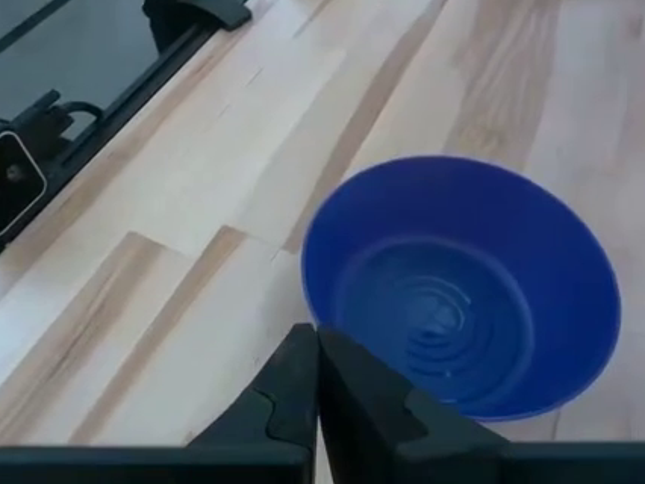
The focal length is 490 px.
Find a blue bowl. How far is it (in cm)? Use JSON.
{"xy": [458, 274], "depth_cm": 23.6}
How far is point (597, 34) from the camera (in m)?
0.337
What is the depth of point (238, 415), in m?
0.066
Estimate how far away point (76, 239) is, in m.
0.259
